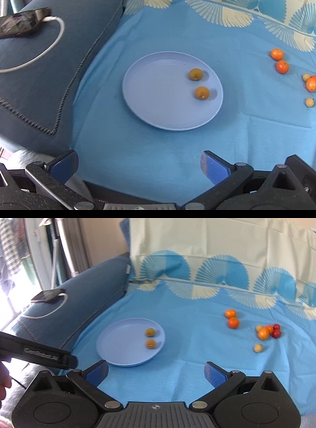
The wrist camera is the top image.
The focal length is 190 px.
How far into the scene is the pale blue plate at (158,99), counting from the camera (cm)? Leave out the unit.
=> 35.2
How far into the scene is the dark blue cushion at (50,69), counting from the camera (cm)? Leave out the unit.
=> 27.5
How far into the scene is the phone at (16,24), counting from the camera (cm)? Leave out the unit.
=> 25.6
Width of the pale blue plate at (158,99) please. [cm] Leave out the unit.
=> 19.3
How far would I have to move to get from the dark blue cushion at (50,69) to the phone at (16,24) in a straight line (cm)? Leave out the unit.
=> 11.7
